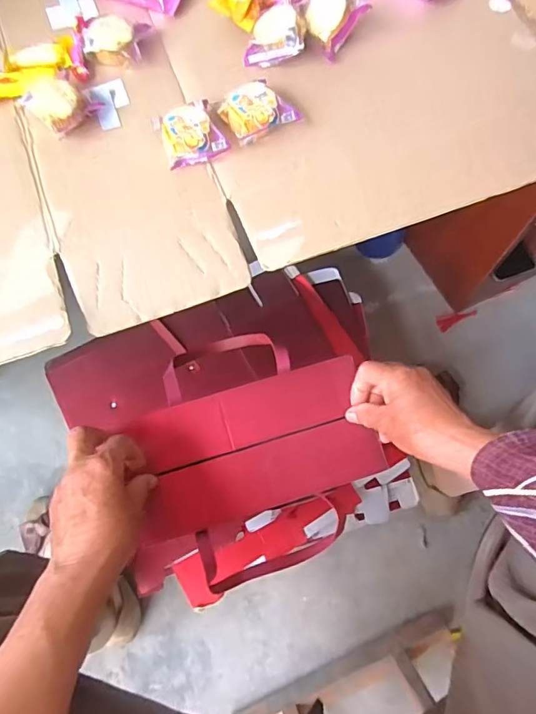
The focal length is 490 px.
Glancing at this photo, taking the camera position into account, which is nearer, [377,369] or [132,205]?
[132,205]

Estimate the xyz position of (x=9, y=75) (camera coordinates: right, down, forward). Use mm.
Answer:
(-226, -247, 431)

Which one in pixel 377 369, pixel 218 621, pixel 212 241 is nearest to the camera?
pixel 212 241

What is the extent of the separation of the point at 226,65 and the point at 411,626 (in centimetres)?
75.3

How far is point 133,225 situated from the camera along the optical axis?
0.395 metres

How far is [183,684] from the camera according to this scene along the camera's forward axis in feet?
2.263

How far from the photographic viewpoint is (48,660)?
0.960 ft

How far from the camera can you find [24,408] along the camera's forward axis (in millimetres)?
838

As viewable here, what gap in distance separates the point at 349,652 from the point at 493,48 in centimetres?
75.1

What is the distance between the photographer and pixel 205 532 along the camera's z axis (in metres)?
0.478

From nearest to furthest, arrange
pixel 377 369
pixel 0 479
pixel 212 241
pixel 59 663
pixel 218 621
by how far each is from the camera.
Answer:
pixel 59 663 → pixel 212 241 → pixel 377 369 → pixel 218 621 → pixel 0 479

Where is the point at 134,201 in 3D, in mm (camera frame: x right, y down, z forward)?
(-109, -126, 400)

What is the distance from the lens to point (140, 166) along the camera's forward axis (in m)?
0.411

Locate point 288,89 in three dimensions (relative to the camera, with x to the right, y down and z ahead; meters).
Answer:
(0.018, -0.236, 0.435)

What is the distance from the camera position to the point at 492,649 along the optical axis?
0.375m

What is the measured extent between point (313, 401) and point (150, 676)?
505mm

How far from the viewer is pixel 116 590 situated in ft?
2.197

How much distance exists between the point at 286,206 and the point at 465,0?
297mm

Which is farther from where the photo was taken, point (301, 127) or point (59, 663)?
point (301, 127)

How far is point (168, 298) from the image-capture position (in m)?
0.394

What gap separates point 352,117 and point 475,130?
10.4 centimetres

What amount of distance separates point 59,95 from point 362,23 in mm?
287

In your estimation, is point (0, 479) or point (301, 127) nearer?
point (301, 127)
